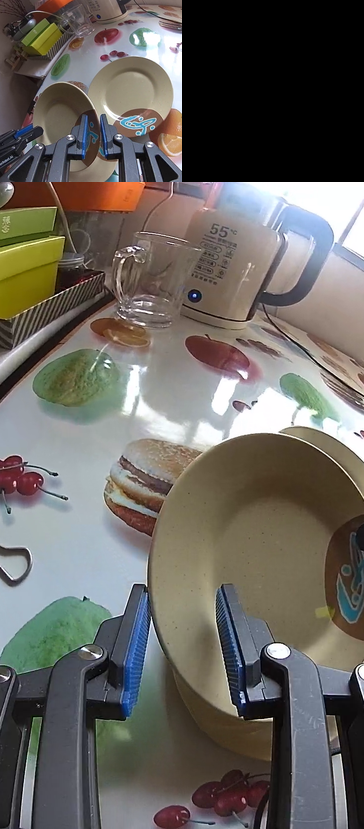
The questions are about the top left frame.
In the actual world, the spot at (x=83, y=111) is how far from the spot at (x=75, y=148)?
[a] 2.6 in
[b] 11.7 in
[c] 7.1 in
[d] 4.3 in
a
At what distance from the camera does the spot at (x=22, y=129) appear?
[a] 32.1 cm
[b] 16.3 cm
b
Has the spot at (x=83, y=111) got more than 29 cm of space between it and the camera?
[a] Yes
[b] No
b
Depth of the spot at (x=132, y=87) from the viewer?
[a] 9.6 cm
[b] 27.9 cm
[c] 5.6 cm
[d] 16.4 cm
d
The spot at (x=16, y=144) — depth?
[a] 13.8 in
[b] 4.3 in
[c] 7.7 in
b
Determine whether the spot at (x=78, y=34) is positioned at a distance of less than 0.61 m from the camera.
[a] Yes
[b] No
a
